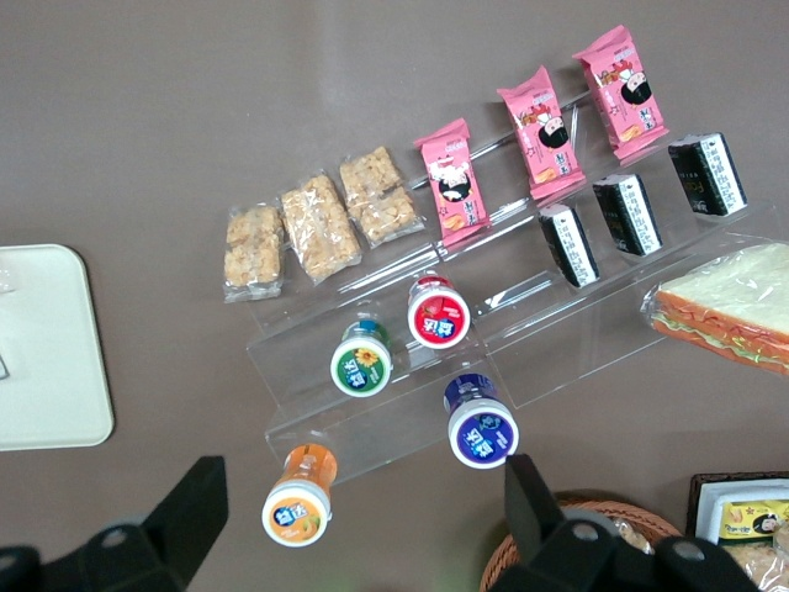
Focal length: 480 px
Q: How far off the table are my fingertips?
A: Approx. 437 millimeters
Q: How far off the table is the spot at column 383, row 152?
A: Approx. 24 millimeters
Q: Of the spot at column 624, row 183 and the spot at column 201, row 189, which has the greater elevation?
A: The spot at column 624, row 183
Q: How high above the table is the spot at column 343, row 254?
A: Approx. 60 millimeters
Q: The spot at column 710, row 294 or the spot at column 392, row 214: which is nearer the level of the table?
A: The spot at column 392, row 214
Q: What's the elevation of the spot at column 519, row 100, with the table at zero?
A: Approx. 65 millimeters
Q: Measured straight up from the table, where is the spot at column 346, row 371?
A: Approx. 166 millimeters
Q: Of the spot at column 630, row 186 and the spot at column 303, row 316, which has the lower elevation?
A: The spot at column 303, row 316
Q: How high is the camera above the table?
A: Approx. 579 millimeters
